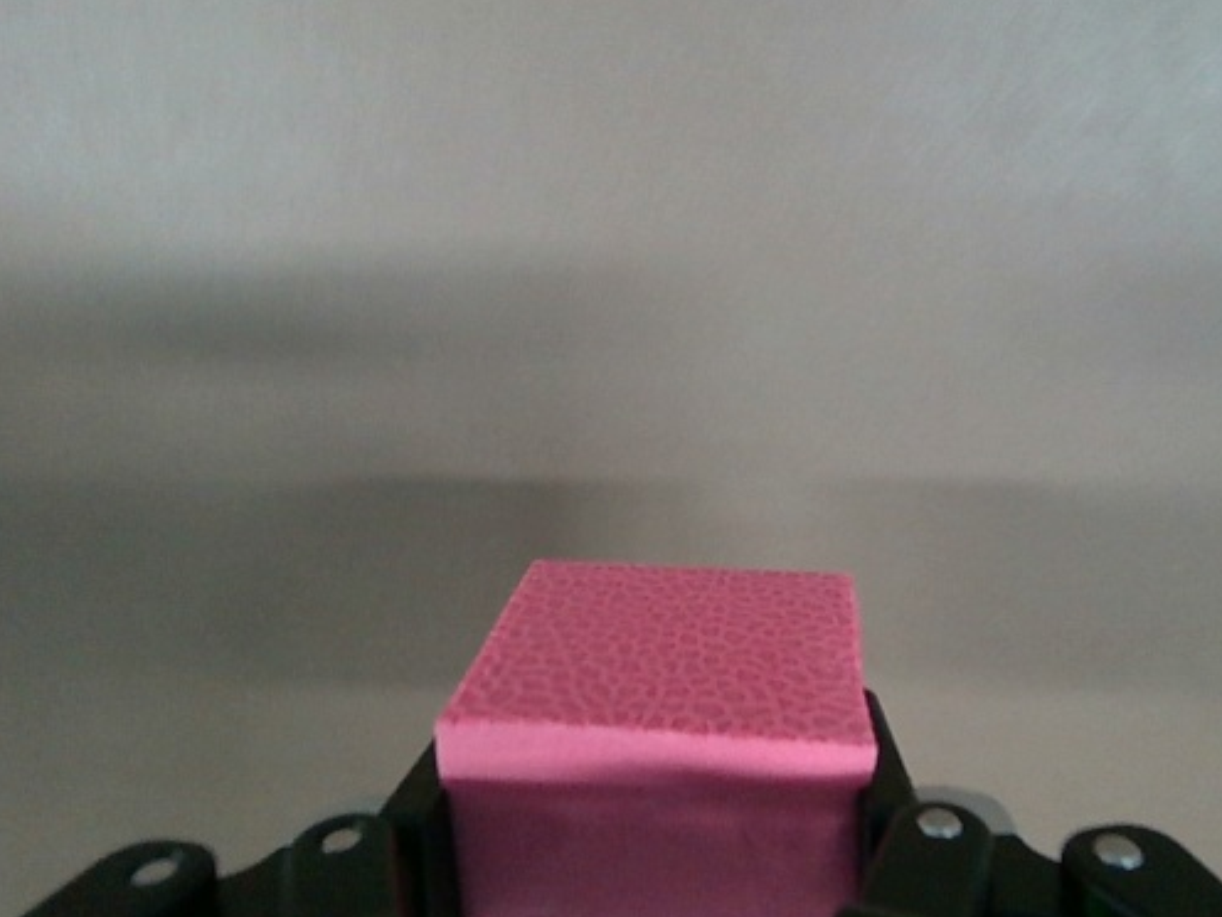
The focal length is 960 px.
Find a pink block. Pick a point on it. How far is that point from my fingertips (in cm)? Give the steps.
Where the fingertips would meet: at (669, 730), depth ≈ 16.4 cm
Pink block: at (659, 743), depth ≈ 12.1 cm
Forward = object depth − fingertip depth = 12.1 − 16.4 = -4.3 cm
Right of the fingertips ≈ 0.1 cm
Down from the fingertips ≈ -1.4 cm
Distance = √(forward² + right² + down²) = √((-4.3)² + 0.1² + (-1.4)²) = 4.5 cm
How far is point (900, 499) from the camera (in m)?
0.291
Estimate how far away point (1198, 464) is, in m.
0.288
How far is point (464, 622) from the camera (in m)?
0.302
